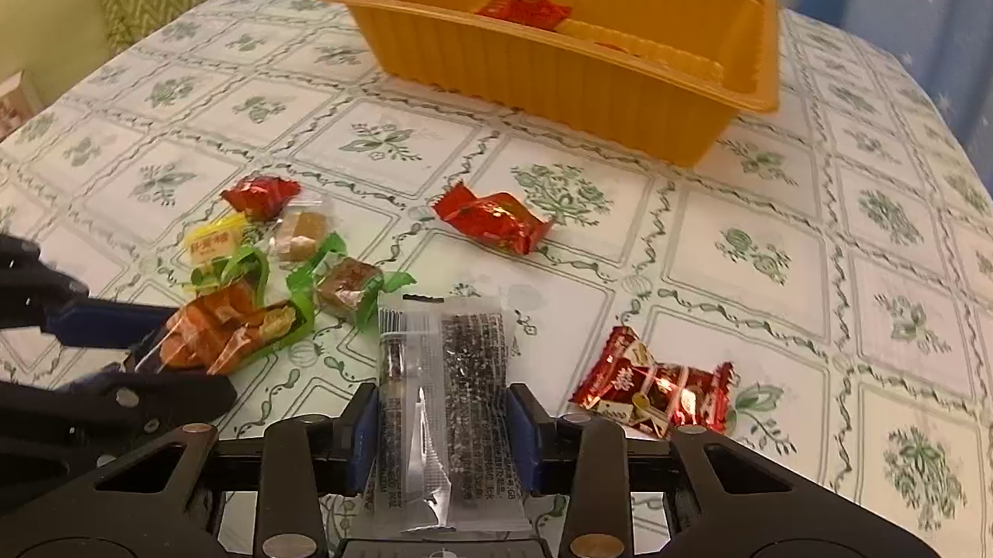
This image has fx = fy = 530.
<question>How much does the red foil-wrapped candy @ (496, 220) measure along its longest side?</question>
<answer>4.4 cm</answer>
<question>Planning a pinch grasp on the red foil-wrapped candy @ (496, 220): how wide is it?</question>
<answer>2.2 cm</answer>
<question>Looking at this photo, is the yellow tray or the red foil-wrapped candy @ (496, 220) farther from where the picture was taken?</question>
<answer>The yellow tray</answer>
